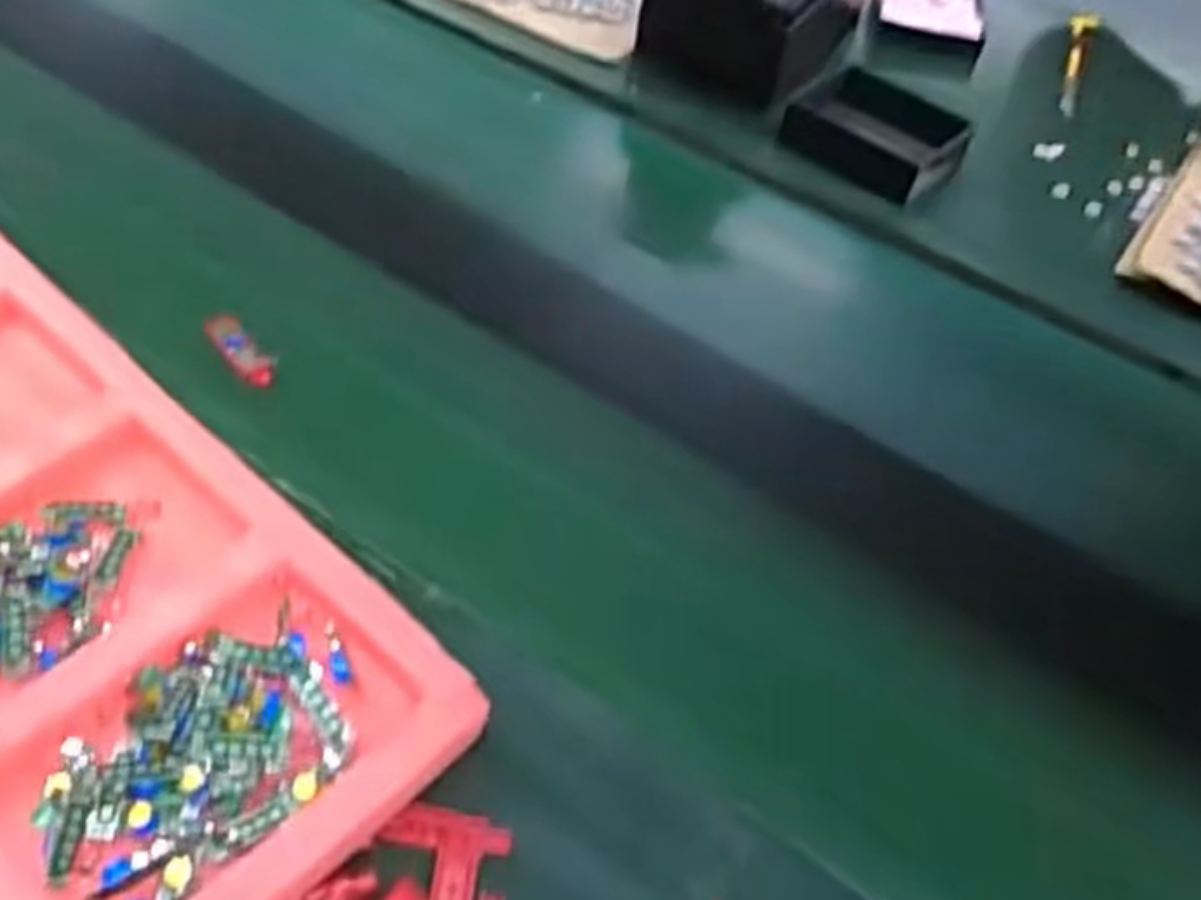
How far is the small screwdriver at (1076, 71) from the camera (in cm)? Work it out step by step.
Edges: (1091, 15), (1061, 114)
Actual size across the line of sight: about 7.9 cm
Size in pixels = sqrt((1091 - 1061)^2 + (114 - 15)^2) = 103 px
Focal length: about 1260 px
Distance from the camera = focal length * actual size / size in pixels = 1260 * 7.9 / 103 = 96.6 cm
